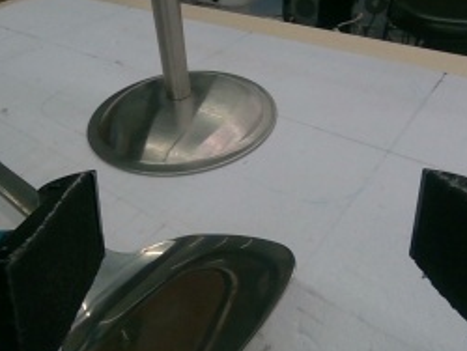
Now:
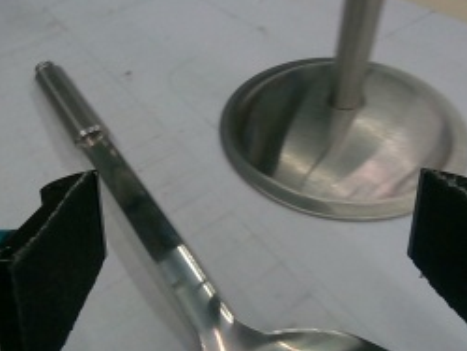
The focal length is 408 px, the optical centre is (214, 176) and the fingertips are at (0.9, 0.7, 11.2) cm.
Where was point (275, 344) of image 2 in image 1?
[141, 257]
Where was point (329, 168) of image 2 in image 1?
[180, 143]
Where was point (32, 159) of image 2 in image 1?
out of view
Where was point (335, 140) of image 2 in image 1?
[182, 124]
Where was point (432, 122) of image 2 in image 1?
[252, 101]
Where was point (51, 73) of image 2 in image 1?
out of view
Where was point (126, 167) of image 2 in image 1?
[8, 170]
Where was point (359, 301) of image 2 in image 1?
[201, 219]
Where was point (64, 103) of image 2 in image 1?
out of view
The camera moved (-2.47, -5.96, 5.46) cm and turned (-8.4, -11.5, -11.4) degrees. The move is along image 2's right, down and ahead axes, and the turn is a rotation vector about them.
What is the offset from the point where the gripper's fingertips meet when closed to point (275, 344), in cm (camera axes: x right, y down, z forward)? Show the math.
Match in image 1: (141, 257)
Lens distortion: small
With the camera's turn undone = (141, 257) rotated by (8.4, 11.5, 11.4) degrees = (216, 188)
Parallax in y = 188 − 344 = -156 px
Pixels from centre = 188 − 176 = 12 px
Depth = (focal length × move down − pixels from centre × move ahead) ÷ parallax = (408 × (-5.96) − 12 × 5.46) ÷ (-156) = (-2431.68 − 65.52) ÷ (-156) = -2497.2 ÷ (-156) = 16.0 cm
Right of the camera = (x − centre x) × depth ÷ focal length = (275 − 214) × 16.0 ÷ 408 = 2.4 cm
Down from the camera = (y − centre y) × depth ÷ focal length = (344 − 176) × 16.0 ÷ 408 = 6.6 cm
From the fingertips = (right, down, depth) − fingertips = (2.4, 6.6, 16.0) − (0.9, 0.7, 11.2) = (1.5, 5.9, 4.8) cm
Would the fingertips close on that exact spot? no
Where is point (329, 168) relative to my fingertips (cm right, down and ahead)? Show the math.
Match in image 1: (180, 143)
Lens distortion: small
With the camera's turn undone = (180, 143) rotated by (8.4, 11.5, 11.4) degrees = (275, 83)
Parallax in y = 83 − 168 = -85 px
Pixels from centre = 83 − 176 = -93 px
Depth = (focal length × move down − pixels from centre × move ahead) ÷ parallax = (408 × (-5.96) − (-93) × 5.46) ÷ (-85) = (-2431.68 − (-507.78)) ÷ (-85) = -1923.9 ÷ (-85) = 22.6 cm
Right of the camera = (x − centre x) × depth ÷ focal length = (329 − 214) × 22.6 ÷ 408 = 6.4 cm
Down from the camera = (y − centre y) × depth ÷ focal length = (168 − 176) × 22.6 ÷ 408 = -0.4 cm
From the fingertips = (right, down, depth) − fingertips = (6.4, -0.4, 22.6) − (0.9, 0.7, 11.2) = (5.5, -1.1, 11.4) cm
Would the fingertips close on that exact spot? no
